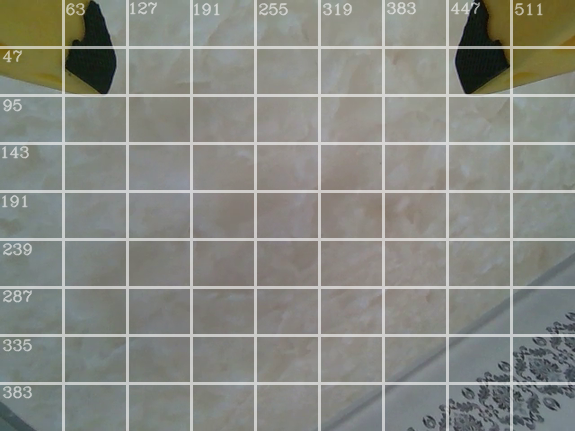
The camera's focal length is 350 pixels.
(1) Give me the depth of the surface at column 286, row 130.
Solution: Roughly 10.6 in
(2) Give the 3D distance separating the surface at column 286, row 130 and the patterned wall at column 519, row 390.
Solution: Roughly 15.9 in
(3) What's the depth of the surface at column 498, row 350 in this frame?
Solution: Roughly 17.5 in
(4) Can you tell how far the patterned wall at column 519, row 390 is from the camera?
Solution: Roughly 15.9 in
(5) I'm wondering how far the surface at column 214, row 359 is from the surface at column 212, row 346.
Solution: Roughly 0.6 in
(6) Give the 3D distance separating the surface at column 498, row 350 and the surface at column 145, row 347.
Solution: Roughly 16.6 in
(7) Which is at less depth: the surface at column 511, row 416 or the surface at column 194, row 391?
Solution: The surface at column 194, row 391
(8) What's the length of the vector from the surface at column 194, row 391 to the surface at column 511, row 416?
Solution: Roughly 13.5 in
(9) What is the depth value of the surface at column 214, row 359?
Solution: Roughly 12.4 in
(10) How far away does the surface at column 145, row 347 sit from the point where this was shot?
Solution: Roughly 11.2 in
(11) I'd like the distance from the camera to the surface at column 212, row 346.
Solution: Roughly 12.2 in
